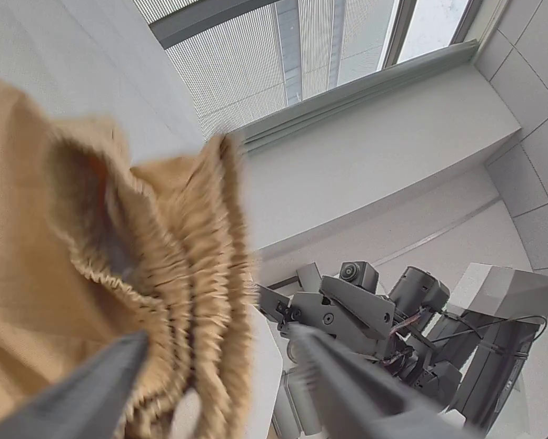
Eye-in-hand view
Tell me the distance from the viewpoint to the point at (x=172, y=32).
1.03m

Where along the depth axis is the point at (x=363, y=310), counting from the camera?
0.19m

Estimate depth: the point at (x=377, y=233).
2.62m

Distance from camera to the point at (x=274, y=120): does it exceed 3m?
no

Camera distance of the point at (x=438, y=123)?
2.03m

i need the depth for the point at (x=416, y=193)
2.41m

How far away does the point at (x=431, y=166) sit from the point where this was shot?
1.99m

